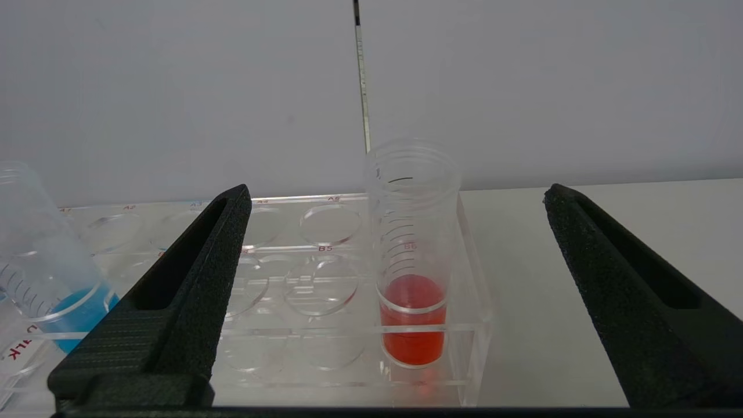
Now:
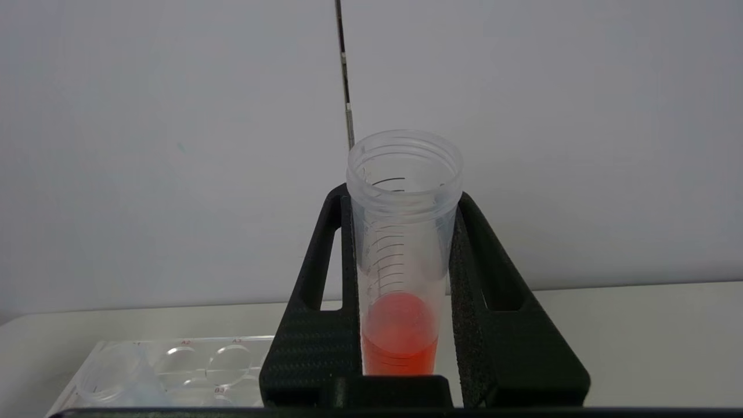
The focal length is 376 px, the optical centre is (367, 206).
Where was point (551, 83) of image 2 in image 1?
out of view
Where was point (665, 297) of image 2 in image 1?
[741, 198]
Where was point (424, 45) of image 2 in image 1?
out of view
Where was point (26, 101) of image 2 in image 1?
out of view
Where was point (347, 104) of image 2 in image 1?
out of view
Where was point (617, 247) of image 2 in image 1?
[687, 129]
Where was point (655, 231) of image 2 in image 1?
[742, 105]
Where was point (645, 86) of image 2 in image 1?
out of view
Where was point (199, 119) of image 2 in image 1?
out of view
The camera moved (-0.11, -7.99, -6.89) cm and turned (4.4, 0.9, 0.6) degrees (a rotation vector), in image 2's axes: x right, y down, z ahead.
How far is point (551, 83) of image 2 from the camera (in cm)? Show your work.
Same point in image 1: out of view, so can't triangulate
Depth by eye ~ 27.3 cm
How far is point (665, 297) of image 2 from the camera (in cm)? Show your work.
Same point in image 1: (741, 198)
Lens distortion: small
Without the rotation = (741, 198) rotated by (-4.4, -0.9, -0.6) degrees = (730, 223)
Parallax in y = 223 - 297 = -74 px
Pixels from centre = 223 - 206 = 17 px
Depth = (focal length * move down - pixels from centre * move ahead) / parallax = (376 * (-7.99) - 17 * (-6.89)) / (-74) = (-3004.24 - (-117.13)) / (-74) = -2887.11 / (-74) = 39.0 cm
